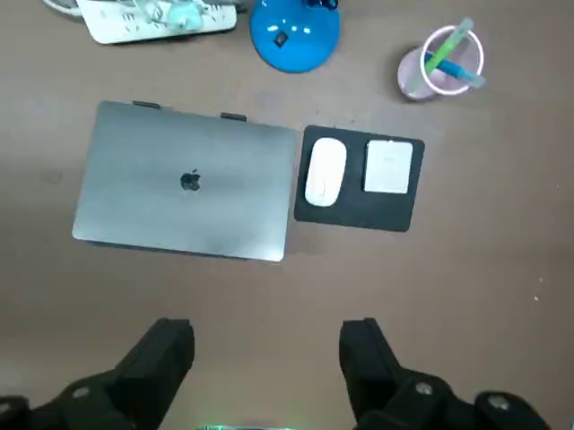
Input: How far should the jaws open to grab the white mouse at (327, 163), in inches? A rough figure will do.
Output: 2 in.
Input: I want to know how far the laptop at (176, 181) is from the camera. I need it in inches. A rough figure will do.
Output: 20 in.
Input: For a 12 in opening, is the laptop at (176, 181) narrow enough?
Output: Yep.
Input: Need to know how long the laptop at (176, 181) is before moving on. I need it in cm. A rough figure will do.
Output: 30 cm.
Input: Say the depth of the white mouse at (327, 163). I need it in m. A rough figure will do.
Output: 0.56 m.
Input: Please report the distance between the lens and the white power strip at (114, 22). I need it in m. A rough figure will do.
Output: 0.49 m.
